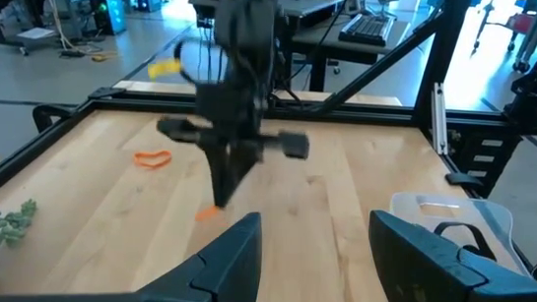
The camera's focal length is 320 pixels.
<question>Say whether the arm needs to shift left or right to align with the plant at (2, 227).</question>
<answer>Left, judging by the image.</answer>
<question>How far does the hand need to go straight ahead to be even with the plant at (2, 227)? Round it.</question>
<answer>22 cm in the pointing direction.</answer>
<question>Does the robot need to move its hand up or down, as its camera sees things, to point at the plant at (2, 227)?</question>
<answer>Down.</answer>
